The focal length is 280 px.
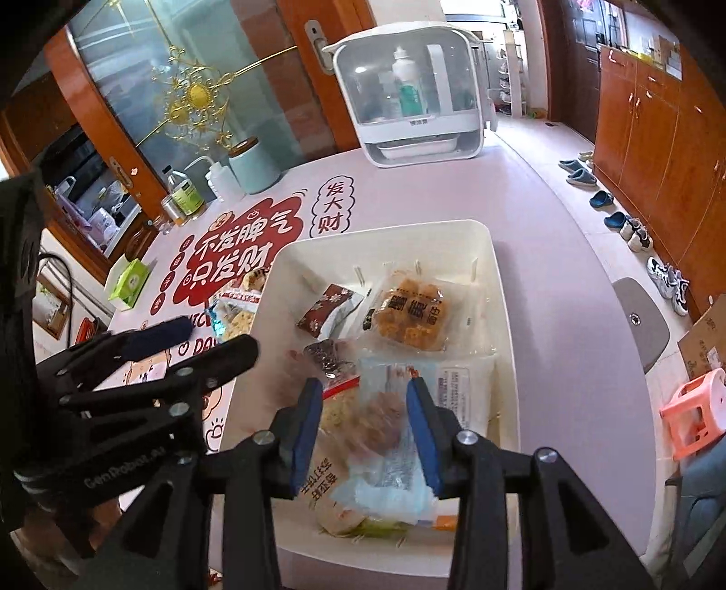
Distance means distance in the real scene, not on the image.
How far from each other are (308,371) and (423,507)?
0.193m

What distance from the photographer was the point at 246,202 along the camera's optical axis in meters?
0.624

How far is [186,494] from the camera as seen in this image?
1.93 inches

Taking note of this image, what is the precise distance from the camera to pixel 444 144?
1.476 feet

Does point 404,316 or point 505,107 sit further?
point 505,107

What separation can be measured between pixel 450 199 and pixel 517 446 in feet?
1.263

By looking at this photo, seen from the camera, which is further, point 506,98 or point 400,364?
point 506,98

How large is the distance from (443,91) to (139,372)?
0.781 metres

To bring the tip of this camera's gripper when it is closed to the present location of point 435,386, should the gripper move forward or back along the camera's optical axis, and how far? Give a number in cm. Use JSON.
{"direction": "forward", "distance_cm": 8.4}

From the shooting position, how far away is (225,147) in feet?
2.000

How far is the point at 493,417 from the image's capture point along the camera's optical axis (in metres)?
0.195

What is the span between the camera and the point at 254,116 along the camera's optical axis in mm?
562

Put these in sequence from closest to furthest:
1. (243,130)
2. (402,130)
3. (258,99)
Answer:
1. (402,130)
2. (258,99)
3. (243,130)

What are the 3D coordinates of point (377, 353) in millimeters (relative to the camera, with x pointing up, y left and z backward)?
(-40, -14, -265)

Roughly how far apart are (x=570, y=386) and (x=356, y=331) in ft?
0.821

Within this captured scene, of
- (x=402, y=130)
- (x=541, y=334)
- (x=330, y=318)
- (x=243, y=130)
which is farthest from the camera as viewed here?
(x=243, y=130)

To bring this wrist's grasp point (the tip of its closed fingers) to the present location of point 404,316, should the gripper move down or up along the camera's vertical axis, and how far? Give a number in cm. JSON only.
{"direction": "up", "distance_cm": 3.3}

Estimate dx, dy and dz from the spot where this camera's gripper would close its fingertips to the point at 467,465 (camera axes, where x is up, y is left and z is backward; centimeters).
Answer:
(-0.6, -2.8, 6.4)

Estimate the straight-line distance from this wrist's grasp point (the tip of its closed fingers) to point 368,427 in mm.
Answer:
100

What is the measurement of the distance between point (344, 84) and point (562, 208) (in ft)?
1.400

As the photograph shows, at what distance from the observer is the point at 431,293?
0.277 m

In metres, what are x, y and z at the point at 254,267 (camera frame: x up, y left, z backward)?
(0.078, 0.191, -0.458)

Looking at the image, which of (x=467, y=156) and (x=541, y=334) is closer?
(x=541, y=334)

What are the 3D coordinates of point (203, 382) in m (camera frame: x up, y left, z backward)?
(-0.028, 0.065, -0.097)

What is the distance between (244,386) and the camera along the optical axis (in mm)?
242

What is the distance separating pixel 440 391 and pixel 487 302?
0.118 m

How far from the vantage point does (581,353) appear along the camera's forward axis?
0.758ft
